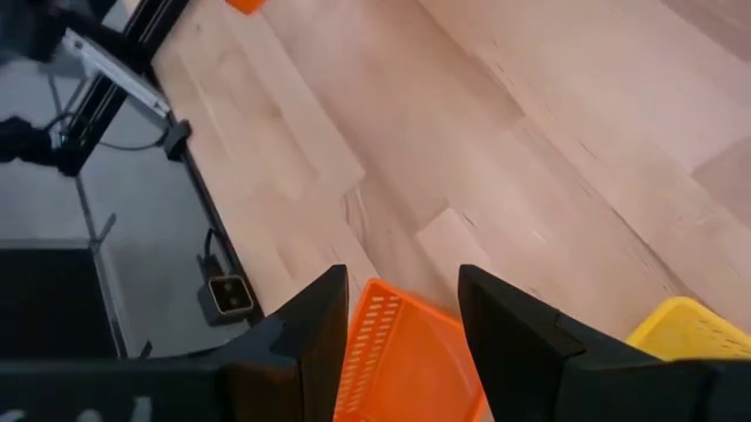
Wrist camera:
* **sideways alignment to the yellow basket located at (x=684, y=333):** right 0.19 m
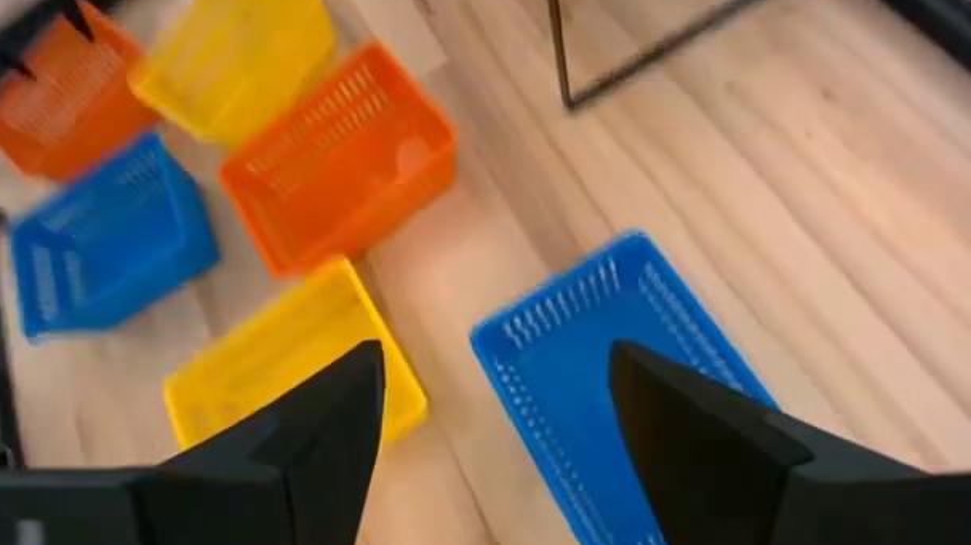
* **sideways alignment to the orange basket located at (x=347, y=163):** left 0.10 m
